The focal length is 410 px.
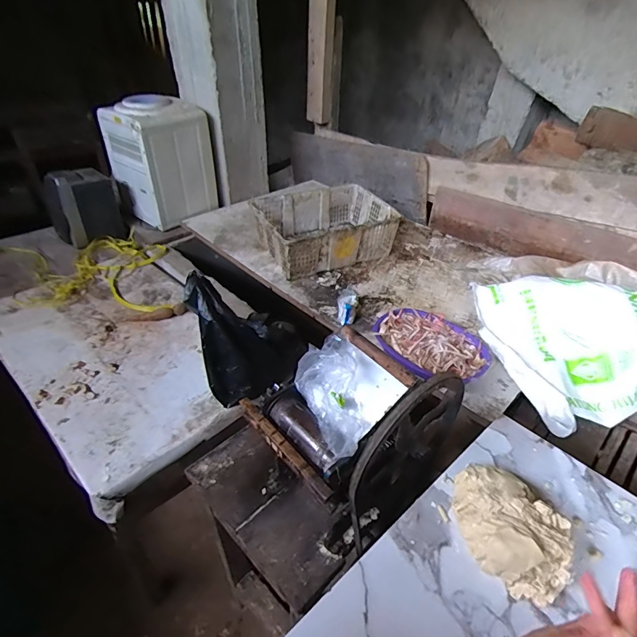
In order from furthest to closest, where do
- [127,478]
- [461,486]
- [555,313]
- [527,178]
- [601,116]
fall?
[601,116], [527,178], [555,313], [127,478], [461,486]

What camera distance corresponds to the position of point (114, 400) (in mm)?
1014

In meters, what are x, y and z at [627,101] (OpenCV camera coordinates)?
(1.491, -1.046, 1.969)

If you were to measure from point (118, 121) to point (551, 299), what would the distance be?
159.3 centimetres

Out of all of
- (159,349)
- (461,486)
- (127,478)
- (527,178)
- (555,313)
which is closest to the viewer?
(461,486)

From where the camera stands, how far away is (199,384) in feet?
3.431

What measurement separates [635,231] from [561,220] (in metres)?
0.212

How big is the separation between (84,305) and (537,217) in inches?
62.60

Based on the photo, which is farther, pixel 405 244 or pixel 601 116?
pixel 601 116

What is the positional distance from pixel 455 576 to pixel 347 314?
767 millimetres

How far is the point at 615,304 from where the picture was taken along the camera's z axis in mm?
984

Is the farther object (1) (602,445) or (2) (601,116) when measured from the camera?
(2) (601,116)

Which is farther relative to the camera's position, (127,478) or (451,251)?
(451,251)

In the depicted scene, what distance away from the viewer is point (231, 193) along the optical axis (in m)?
1.810

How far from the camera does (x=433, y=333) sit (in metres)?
1.061

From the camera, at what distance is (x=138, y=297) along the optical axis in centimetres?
136.9

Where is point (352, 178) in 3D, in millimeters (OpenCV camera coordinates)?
(159, -660, 1915)

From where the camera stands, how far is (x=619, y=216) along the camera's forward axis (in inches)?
51.67

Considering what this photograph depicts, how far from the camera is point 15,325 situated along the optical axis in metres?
1.232

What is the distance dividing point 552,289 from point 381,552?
0.844 meters

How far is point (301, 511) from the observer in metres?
0.786

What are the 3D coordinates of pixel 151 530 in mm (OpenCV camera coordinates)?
(-534, 680, 1307)

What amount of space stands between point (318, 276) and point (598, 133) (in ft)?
5.211
